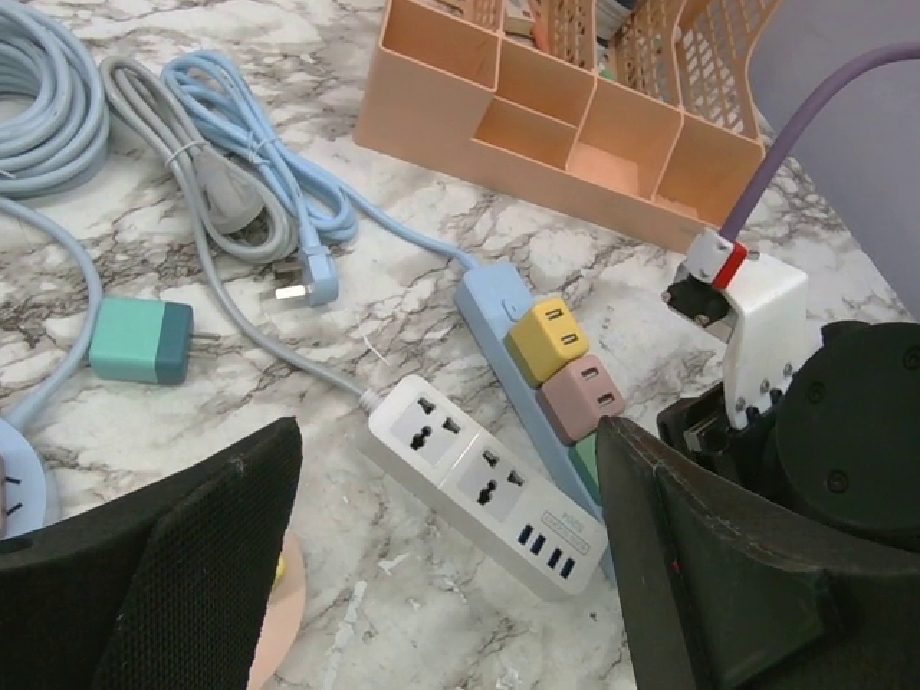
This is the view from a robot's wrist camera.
If the arm must approach the teal adapter seen at (141,341) from the side without crossing over the white strip seen at (482,482) in the image, should it come from the left or right?
Left

To line the white strip seen at (482,482) up vertically with the teal adapter seen at (141,341) in the picture, must the white strip seen at (482,482) slide to the right?
No

